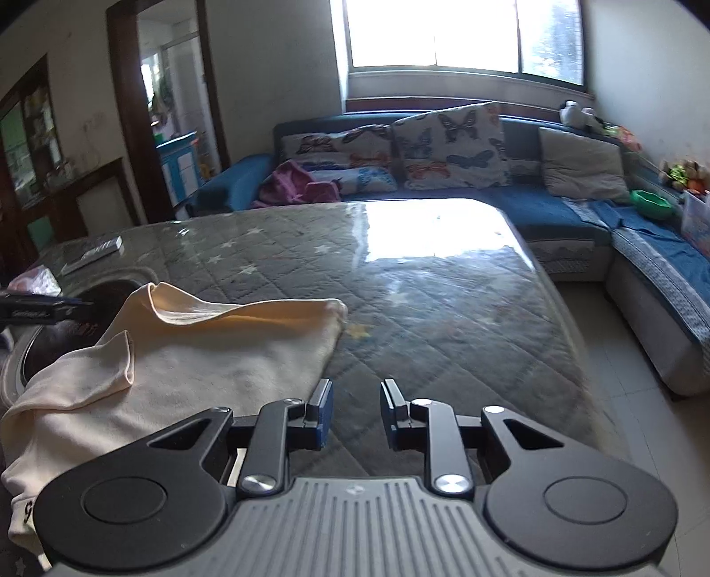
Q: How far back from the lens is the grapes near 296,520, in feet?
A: Grapes not found.
Q: Give me the range from the camera to the table near 444,284. In feet, please.
A: Approx. 1.1 ft.
Q: What distance separates the spot at 238,203 from the spot at 150,87, in feet?
A: Approx. 9.3 ft.
